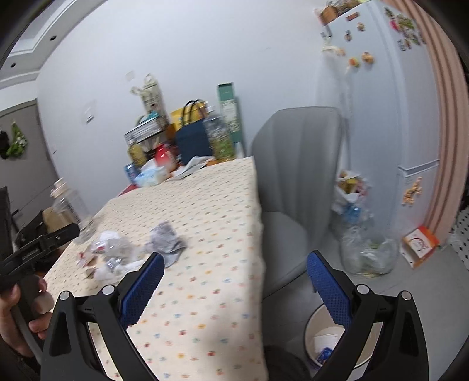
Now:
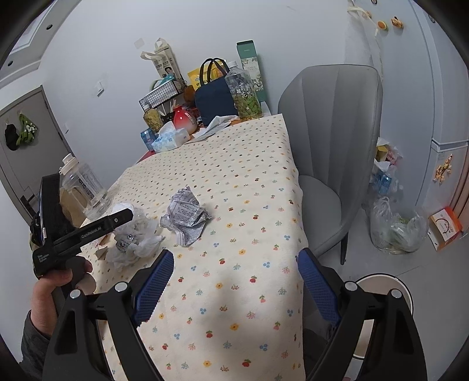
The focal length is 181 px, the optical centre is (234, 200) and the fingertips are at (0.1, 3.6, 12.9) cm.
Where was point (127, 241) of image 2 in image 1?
[114, 263]
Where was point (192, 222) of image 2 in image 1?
[170, 248]
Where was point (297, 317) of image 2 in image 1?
[252, 320]
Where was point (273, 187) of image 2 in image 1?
[236, 222]
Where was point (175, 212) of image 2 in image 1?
[156, 241]
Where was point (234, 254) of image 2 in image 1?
[202, 274]
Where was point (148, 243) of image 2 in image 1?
[133, 265]
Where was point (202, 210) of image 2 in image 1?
[179, 240]
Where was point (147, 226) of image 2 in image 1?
[132, 251]
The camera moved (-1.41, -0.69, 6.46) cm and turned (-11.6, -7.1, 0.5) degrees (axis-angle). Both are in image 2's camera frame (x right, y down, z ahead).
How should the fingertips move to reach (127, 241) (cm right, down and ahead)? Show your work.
Same point in image 1: (114, 263)
Lens distortion: too large to triangulate
Depth ≈ 25.3 cm
Right of the camera ≈ -17.6 cm
Down from the camera ≈ 6.7 cm
Offset = (right, down, depth) - fingertips = (-17.6, 6.7, 25.3) - (0.1, 3.6, 12.9) = (-17.7, 3.1, 12.4) cm
Would the fingertips close on that exact spot? no
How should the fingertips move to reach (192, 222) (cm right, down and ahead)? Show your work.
Same point in image 1: (170, 248)
Lens distortion: too large to triangulate
Depth ≈ 24.3 cm
Right of the camera ≈ -5.8 cm
Down from the camera ≈ 2.9 cm
Offset = (right, down, depth) - fingertips = (-5.8, 2.9, 24.3) - (0.1, 3.6, 12.9) = (-5.9, -0.7, 11.4) cm
Would the fingertips close on that exact spot? no
